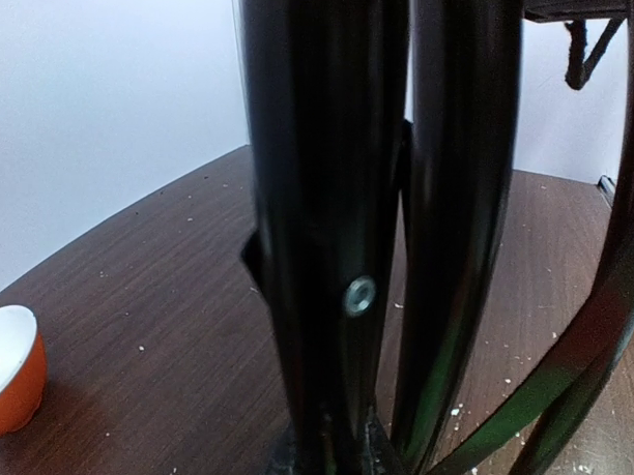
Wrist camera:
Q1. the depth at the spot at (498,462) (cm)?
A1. 14.2 cm

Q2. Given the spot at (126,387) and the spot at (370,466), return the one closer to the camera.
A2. the spot at (370,466)

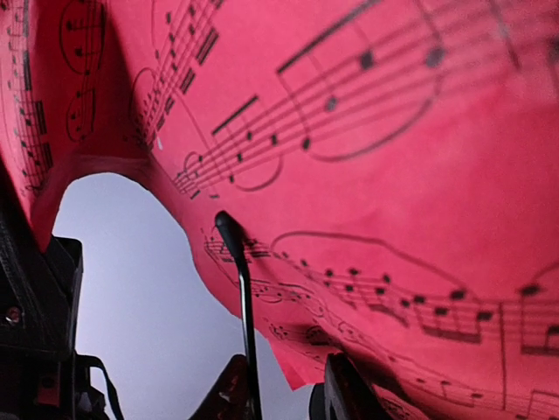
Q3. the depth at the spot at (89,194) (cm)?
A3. 57.7 cm

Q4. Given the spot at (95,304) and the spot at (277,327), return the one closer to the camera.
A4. the spot at (277,327)

